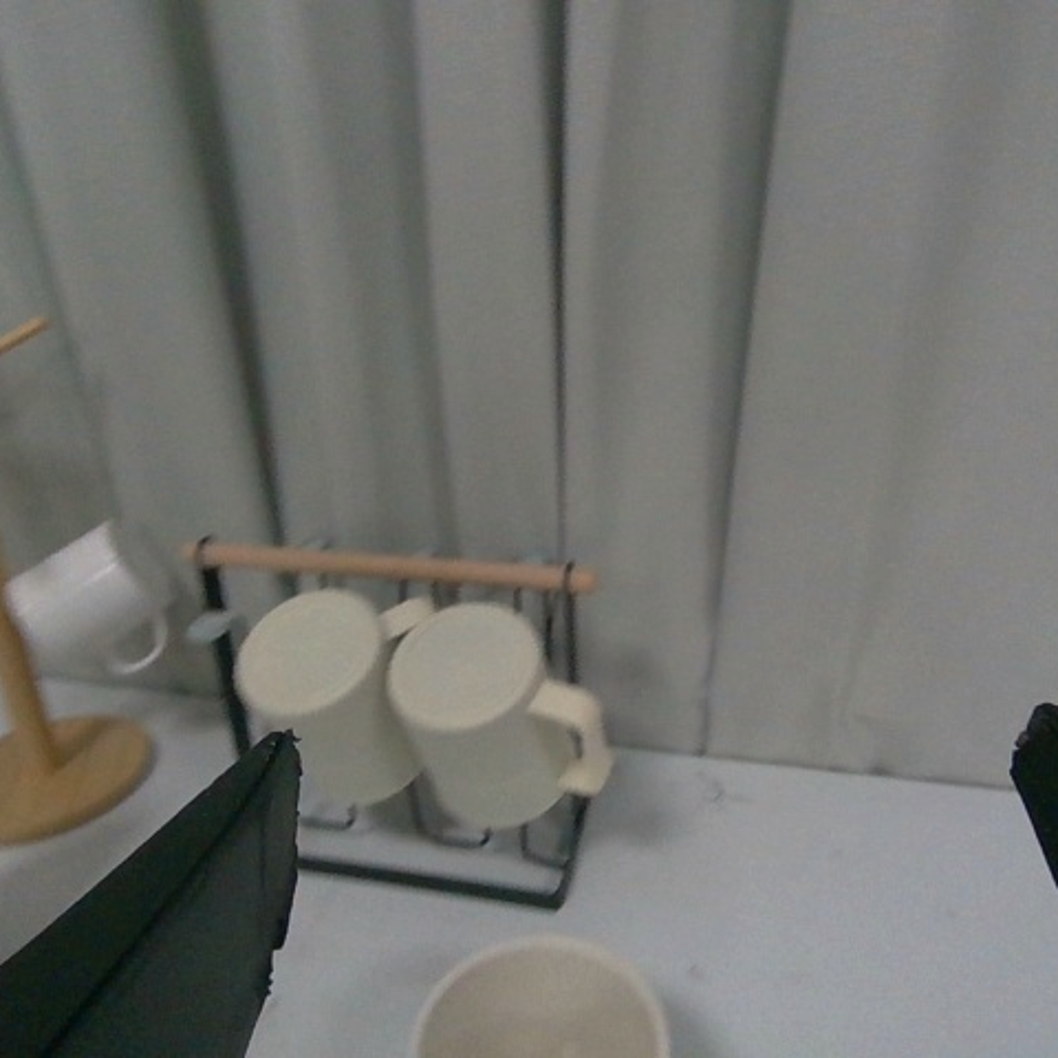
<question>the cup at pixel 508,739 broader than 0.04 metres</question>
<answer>Yes.</answer>
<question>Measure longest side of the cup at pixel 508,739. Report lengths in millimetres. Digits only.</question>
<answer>118</answer>
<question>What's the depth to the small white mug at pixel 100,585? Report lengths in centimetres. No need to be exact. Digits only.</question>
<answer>52</answer>
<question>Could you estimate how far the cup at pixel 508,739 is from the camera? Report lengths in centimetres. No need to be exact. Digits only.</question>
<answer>41</answer>
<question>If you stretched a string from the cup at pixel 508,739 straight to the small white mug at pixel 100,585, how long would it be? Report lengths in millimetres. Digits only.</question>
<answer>283</answer>
